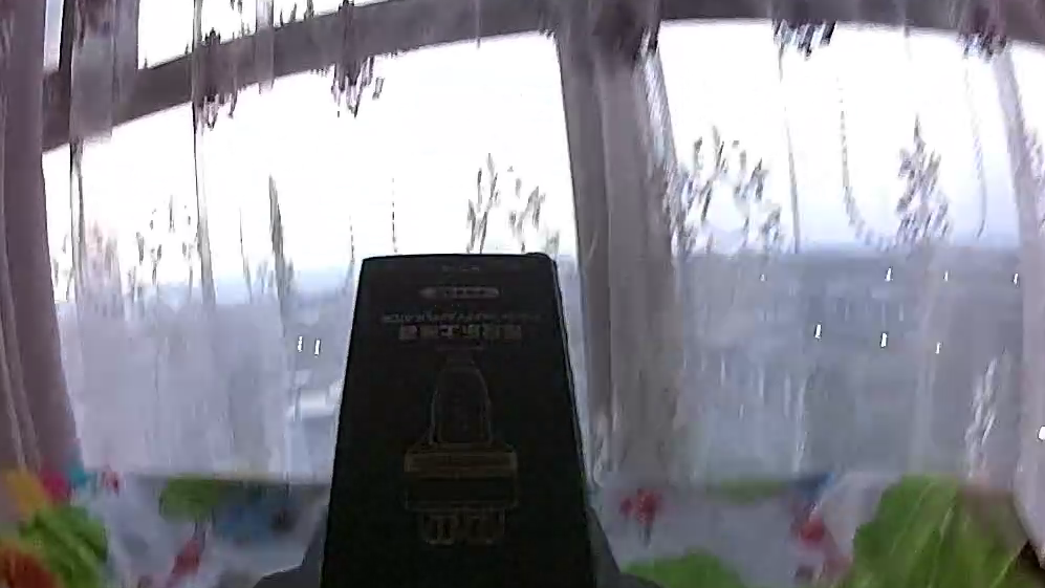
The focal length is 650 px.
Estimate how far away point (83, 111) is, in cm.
68.0
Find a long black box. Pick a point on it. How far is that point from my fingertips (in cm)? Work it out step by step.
Where the fingertips would meet: at (467, 535), depth ≈ 12.9 cm
Long black box: at (459, 477), depth ≈ 9.3 cm
Ahead = object depth - fingertip depth = 9.3 - 12.9 = -3.6 cm
Right of the fingertips ≈ -0.2 cm
Down from the fingertips ≈ -1.9 cm
Total distance = √(ahead² + right² + down²) = √((-3.6)² + (-0.2)² + (-1.9)²) = 4.1 cm
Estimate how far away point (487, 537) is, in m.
0.087
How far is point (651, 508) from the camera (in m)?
0.578
